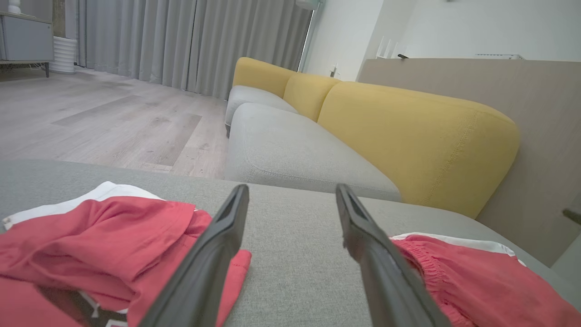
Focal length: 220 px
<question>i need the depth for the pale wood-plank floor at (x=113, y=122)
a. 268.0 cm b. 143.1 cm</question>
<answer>b</answer>
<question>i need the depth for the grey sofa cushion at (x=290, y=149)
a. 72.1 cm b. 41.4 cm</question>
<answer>a</answer>
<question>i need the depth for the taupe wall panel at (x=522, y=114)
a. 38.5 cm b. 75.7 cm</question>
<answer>b</answer>
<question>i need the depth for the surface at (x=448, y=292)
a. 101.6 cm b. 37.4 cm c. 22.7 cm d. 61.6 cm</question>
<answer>c</answer>
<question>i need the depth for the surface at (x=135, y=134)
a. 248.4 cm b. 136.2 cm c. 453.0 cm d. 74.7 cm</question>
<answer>b</answer>
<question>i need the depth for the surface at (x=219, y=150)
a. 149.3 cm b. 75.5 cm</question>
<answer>a</answer>
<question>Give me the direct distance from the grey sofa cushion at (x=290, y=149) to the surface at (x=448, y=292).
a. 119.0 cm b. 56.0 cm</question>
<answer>b</answer>
